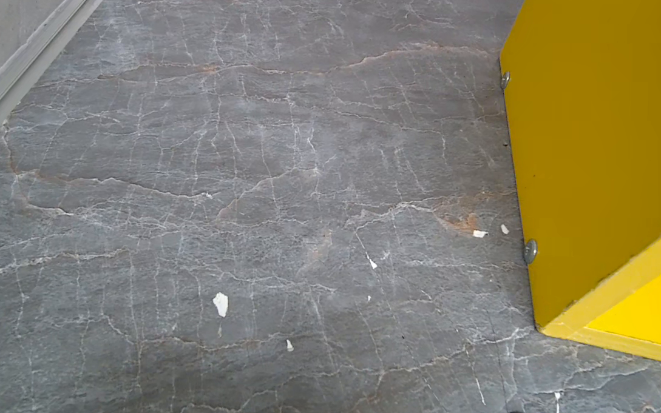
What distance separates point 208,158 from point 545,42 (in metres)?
0.192

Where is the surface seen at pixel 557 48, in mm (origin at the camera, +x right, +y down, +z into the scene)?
(113, -74, 215)

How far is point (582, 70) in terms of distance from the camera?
0.187 meters

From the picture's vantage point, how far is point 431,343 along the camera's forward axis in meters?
0.174

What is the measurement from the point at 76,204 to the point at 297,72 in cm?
15.4

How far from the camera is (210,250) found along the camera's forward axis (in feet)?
0.616

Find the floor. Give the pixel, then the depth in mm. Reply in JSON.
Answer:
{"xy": [222, 151], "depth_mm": 224}

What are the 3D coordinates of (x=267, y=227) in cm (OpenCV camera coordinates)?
(-3.2, 0.9, 19.9)

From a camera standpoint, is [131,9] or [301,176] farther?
[131,9]

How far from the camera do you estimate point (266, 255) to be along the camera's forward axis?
0.189 meters

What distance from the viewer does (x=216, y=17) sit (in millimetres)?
301

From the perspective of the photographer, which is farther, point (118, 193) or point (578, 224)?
point (118, 193)

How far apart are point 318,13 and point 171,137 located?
0.159 metres

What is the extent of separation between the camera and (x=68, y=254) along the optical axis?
17.7 centimetres

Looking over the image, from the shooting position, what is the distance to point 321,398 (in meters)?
0.156

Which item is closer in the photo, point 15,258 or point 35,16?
point 15,258

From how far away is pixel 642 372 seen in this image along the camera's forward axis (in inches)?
6.98

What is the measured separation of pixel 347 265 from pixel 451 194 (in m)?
0.072
